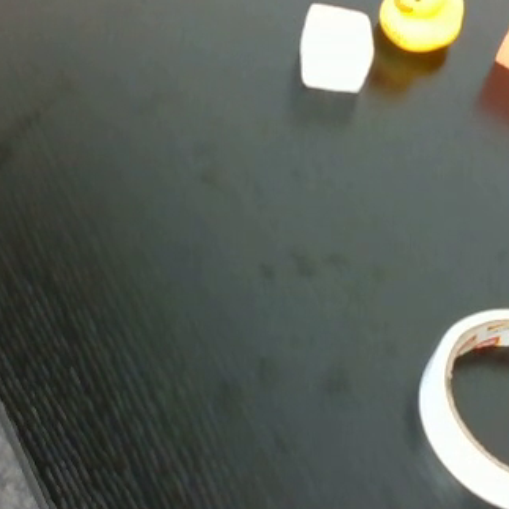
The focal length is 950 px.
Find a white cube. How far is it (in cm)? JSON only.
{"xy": [334, 48], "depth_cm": 46.9}
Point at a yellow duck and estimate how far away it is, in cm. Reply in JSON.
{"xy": [423, 8], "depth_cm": 49.7}
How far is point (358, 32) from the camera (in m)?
0.48
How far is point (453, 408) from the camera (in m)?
0.37
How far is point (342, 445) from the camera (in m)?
0.38
